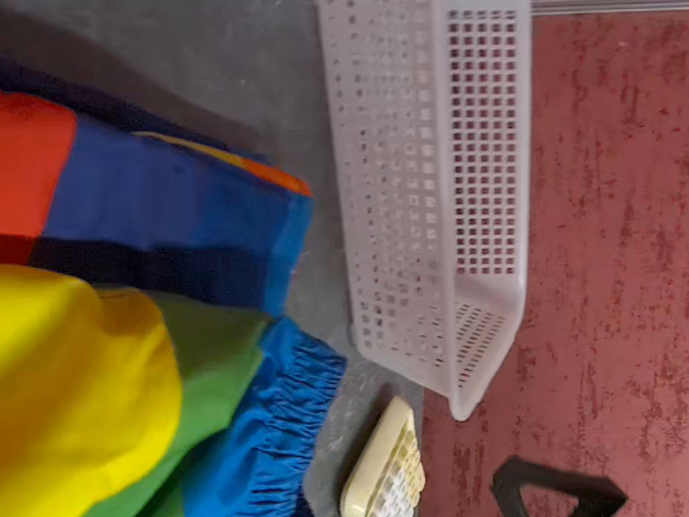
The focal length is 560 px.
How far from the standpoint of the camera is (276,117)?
0.40 meters

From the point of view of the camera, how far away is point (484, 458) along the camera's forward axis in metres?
0.69

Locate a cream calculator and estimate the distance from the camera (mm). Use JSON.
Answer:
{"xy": [383, 496], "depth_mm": 499}

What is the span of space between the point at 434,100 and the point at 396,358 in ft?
0.62

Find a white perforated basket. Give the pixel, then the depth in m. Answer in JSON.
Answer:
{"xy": [435, 151], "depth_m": 0.372}

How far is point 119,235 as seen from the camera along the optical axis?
0.26m

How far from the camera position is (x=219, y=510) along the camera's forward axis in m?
0.26

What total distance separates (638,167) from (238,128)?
0.47m

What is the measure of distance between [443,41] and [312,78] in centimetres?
11.0

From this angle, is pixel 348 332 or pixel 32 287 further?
pixel 348 332

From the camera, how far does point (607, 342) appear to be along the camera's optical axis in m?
0.62

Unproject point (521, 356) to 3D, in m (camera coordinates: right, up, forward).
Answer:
(0.219, -0.112, 0.668)

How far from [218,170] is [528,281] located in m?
0.47

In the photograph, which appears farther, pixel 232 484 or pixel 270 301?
pixel 270 301

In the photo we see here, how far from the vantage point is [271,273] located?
350mm

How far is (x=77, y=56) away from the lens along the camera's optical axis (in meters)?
0.28

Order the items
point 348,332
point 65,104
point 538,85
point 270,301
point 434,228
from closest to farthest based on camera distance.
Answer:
point 65,104, point 270,301, point 434,228, point 348,332, point 538,85

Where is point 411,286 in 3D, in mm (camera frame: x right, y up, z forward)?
(51, -19, 418)

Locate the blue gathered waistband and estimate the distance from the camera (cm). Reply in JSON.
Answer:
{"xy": [271, 471], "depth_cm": 28.3}

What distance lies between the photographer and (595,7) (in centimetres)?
63.7
